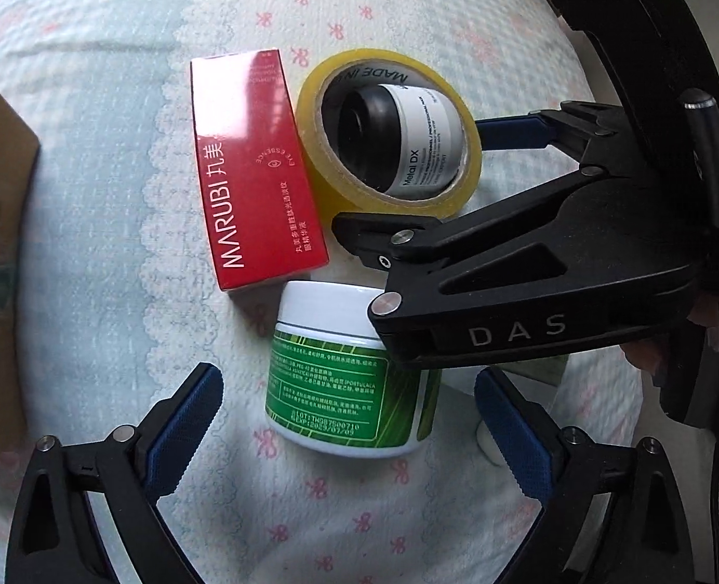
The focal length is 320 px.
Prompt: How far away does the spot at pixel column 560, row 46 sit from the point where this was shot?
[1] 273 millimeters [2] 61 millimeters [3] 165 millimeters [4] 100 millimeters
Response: 1

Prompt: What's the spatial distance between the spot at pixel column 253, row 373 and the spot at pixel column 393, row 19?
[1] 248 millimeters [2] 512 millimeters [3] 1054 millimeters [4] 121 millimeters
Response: 1

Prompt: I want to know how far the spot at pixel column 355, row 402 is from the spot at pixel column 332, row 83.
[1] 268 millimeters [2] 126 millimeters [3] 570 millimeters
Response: 2

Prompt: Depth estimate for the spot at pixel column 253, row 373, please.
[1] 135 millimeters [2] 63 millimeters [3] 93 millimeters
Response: 1

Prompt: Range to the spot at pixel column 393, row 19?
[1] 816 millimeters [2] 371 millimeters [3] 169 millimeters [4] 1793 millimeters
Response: 3

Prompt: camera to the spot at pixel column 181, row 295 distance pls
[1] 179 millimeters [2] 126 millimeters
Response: 2

